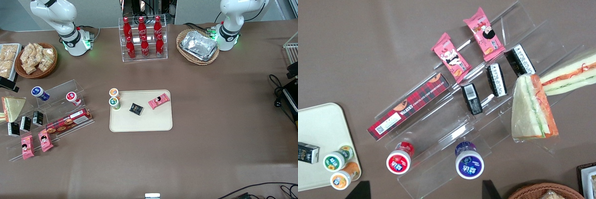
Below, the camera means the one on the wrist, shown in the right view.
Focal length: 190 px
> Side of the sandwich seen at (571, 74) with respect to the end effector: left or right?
right
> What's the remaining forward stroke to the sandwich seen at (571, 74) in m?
0.225 metres
